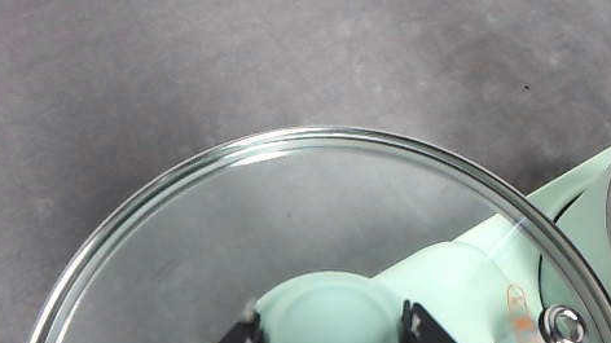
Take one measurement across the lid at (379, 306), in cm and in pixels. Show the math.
Physical size ≈ 14.7 cm
Edges: (44, 309), (608, 304)
Size in pixels = √((608 − 44)² + (309 − 304)²) = 564 px
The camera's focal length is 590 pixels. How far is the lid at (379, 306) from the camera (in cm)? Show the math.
Depth = focal length × physical size ÷ size in pixels = 590 × 14.7 ÷ 564 = 15.4 cm
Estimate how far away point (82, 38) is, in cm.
46.4
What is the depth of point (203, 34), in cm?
47.6
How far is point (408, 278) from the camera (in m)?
0.163
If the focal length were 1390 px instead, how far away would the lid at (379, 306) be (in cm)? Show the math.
Depth = focal length × physical size ÷ size in pixels = 1390 × 14.7 ÷ 564 = 36.2 cm
